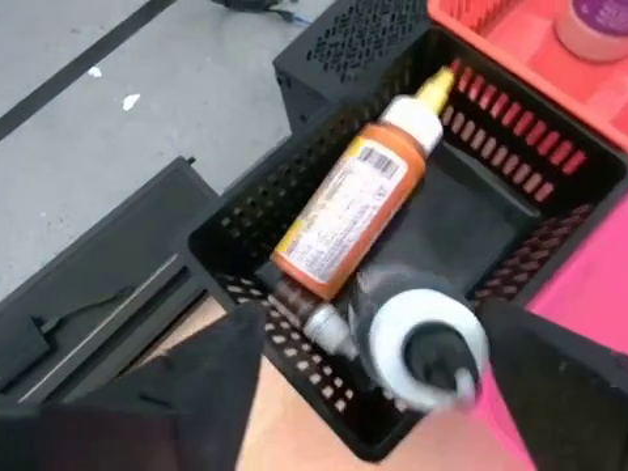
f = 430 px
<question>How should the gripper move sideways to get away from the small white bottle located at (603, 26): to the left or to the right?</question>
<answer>left</answer>
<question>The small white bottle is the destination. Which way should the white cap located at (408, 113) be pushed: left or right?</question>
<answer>right</answer>
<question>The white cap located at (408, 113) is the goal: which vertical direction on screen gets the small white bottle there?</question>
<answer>down</answer>
